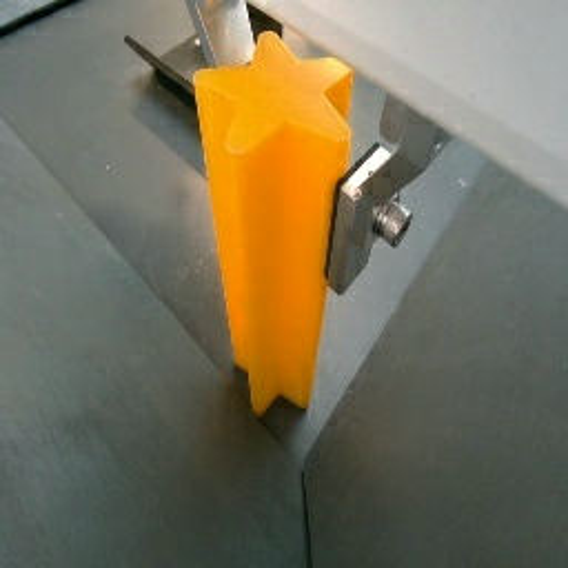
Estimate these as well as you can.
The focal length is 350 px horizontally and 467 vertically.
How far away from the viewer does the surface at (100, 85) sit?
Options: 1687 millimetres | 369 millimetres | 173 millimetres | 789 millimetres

369 millimetres

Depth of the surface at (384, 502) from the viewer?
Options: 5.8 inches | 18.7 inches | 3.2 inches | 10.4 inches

5.8 inches

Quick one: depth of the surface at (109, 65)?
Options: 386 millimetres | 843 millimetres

386 millimetres

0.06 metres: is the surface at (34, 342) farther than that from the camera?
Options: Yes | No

Yes

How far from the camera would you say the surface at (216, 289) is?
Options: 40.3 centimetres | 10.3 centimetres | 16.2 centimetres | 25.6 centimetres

25.6 centimetres

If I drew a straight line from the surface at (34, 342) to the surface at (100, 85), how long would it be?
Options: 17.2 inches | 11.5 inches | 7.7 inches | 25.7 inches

11.5 inches

